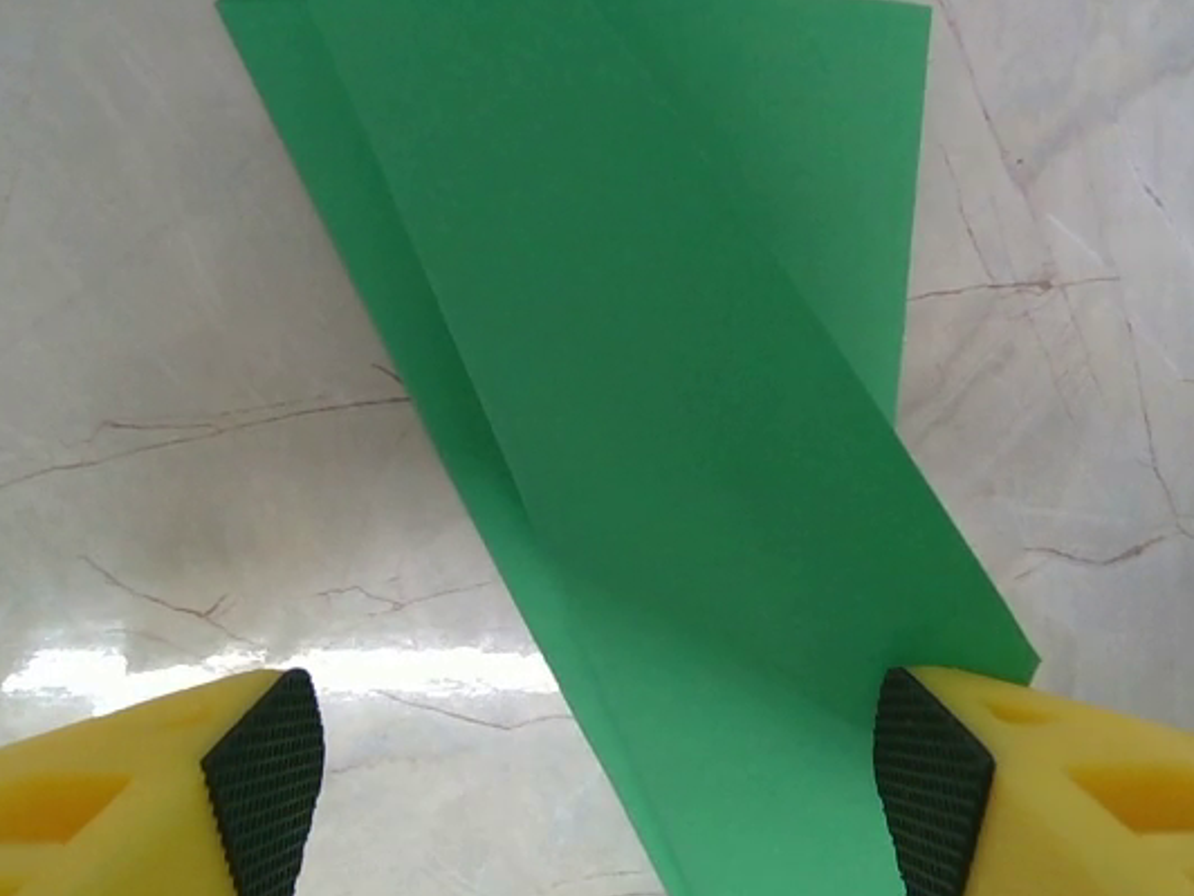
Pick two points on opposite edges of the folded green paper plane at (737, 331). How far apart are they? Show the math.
Actual size ≈ 7.2 cm
Edges: (452, 474), (909, 245)
Size in the image = √((909 − 452)² + (474 − 245)²) = 511 px
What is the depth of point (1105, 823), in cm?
6.0
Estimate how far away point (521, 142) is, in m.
0.093
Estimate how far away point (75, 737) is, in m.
0.074
